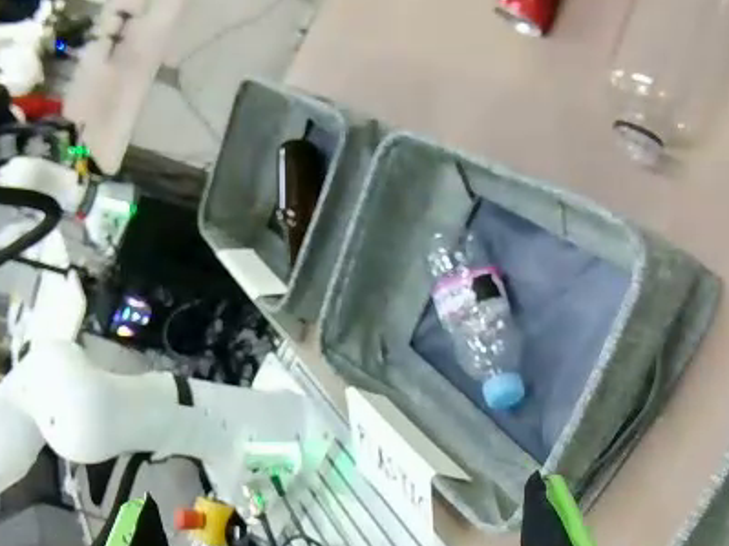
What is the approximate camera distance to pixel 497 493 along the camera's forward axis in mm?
484

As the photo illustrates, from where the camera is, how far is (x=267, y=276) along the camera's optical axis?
2.553ft

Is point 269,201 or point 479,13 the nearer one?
point 479,13

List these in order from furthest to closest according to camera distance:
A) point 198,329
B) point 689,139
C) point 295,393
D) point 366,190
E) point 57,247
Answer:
point 198,329 → point 57,247 → point 295,393 → point 366,190 → point 689,139

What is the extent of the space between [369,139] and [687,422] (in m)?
0.40

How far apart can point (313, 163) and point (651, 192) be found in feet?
1.41

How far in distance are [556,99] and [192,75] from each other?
4.750 feet

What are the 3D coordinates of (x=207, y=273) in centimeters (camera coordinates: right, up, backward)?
(-50.5, 0.4, -211.2)

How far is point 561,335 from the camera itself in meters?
0.51

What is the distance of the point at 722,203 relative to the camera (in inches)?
17.16

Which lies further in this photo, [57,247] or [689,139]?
[57,247]

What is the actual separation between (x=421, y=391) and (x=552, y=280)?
160 mm

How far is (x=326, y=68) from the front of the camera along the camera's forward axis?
922 mm

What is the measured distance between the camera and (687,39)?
48.6 cm

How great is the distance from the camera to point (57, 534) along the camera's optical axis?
3405 millimetres

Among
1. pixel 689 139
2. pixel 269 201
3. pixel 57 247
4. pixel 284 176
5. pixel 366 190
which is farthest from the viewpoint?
pixel 57 247

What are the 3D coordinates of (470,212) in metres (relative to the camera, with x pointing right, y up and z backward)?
(0.098, 0.056, -0.611)

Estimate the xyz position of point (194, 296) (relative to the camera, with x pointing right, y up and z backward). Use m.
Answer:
(-0.563, -0.074, -2.167)

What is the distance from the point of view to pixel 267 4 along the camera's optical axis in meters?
1.87

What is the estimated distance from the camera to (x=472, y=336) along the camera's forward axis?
20.53 inches

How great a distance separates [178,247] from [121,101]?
0.49m

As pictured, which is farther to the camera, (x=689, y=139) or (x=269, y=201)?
(x=269, y=201)

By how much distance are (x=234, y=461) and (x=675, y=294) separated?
71.8 centimetres
